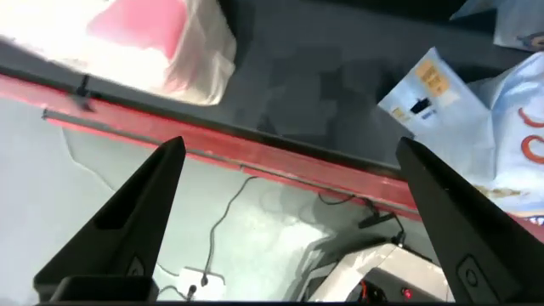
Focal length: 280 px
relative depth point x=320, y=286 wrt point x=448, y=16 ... 63.1 centimetres.
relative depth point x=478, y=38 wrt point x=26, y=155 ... -89.4 centimetres.
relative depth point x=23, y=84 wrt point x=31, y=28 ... 9.7 centimetres.
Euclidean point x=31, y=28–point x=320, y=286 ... 90.3 centimetres.
